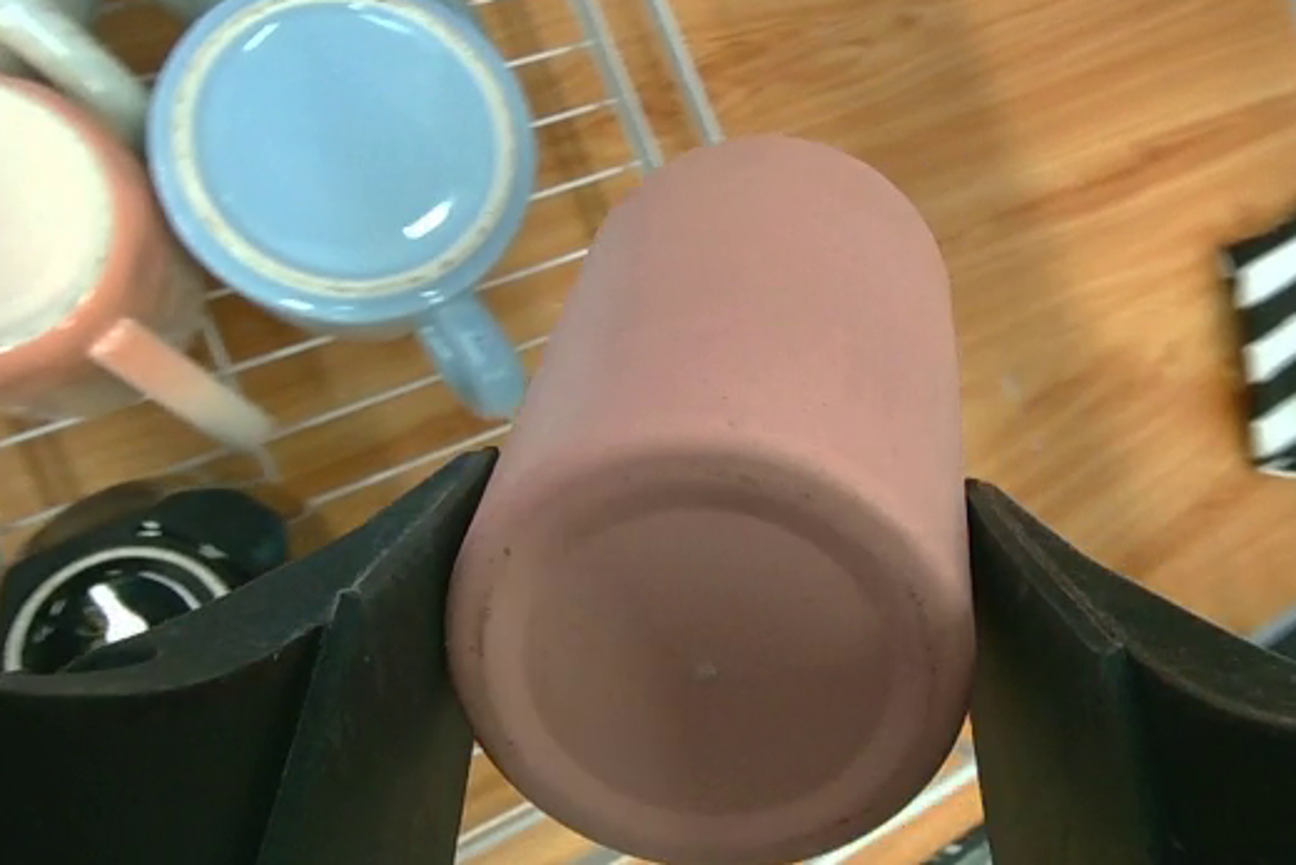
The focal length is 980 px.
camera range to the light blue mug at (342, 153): 10.7 inches
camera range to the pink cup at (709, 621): 4.1 inches
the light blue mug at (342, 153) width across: 4.0 inches
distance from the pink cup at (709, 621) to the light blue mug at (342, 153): 8.6 inches
